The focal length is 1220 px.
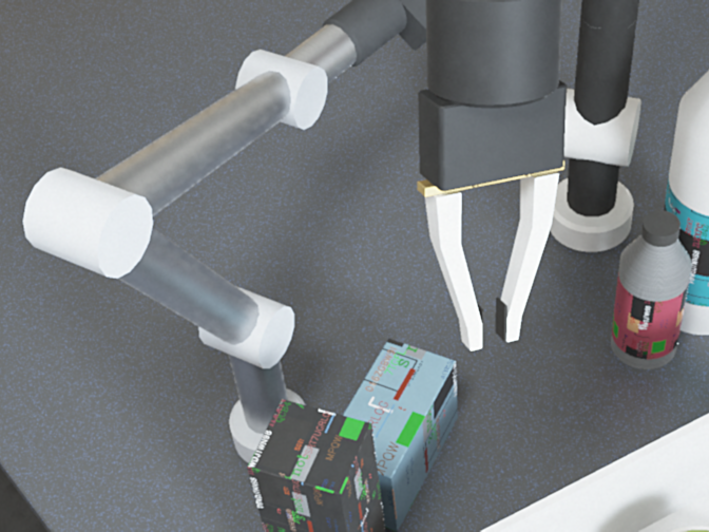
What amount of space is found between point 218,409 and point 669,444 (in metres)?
0.413

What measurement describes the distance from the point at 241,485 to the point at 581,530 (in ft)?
0.982

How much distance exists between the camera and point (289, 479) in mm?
832

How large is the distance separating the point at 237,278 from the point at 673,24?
0.611 meters

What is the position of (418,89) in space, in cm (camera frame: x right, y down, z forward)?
(7.3, -20.2, 140.3)

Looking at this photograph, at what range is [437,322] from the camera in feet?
3.844

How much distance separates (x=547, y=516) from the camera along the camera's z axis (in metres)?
0.905

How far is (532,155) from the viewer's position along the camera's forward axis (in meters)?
0.700

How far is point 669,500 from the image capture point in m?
0.993

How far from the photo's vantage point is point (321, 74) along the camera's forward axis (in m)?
1.007

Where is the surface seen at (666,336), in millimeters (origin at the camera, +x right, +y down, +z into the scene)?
(274, 62, 1083)

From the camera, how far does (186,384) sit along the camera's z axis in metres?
1.146

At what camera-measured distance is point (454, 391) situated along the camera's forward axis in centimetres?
105.8

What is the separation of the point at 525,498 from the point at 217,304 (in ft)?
1.094

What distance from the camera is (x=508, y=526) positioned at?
34.87 inches

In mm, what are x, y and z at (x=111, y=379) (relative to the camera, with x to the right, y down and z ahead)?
(-231, 108, 1158)
